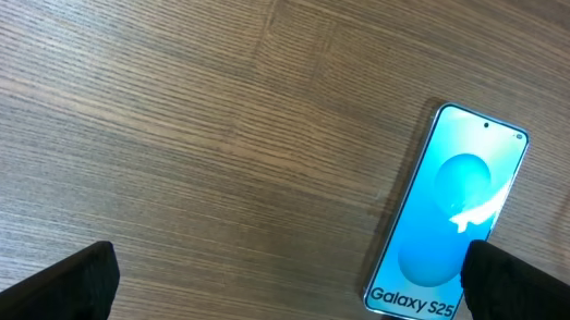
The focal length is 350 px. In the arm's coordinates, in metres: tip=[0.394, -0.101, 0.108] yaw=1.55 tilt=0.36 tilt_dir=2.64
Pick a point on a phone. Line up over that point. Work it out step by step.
Phone: at (471, 157)
Spot straight below the gripper: (255, 163)
Error right in the picture ≈ 0.141 m
Error up in the picture ≈ 0.002 m
Picture right, in the arm's axes = (cos(yaw), sin(yaw)) = (cos(1.55), sin(1.55)) = (0.021, 1.000)
Picture up, in the arm's axes = (-sin(yaw), cos(yaw)) = (-1.000, 0.021)
Move = error right · picture right + error up · picture up = 0.141 · (0.021, 1.000) + 0.002 · (-1.000, 0.021) = (0.001, 0.141) m
Goal = tip + move = (0.394, -0.101) + (0.001, 0.141) = (0.395, 0.040) m
Length of the move = √(0.001² + 0.141²) = 0.141 m
Lined up already (within 0.02 m)? 0.141 ≥ 0.02, so no
